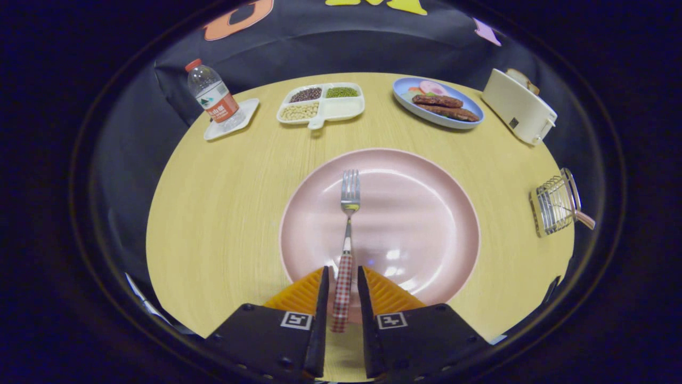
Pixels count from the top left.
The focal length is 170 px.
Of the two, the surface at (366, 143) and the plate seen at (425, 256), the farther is the surface at (366, 143).
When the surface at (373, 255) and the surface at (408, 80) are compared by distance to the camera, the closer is the surface at (373, 255).
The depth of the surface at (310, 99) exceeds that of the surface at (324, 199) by 9.5 cm.
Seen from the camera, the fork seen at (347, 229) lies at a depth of 17.5 cm.
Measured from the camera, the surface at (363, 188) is 19.9 cm away.
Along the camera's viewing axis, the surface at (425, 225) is 17.3 cm out.
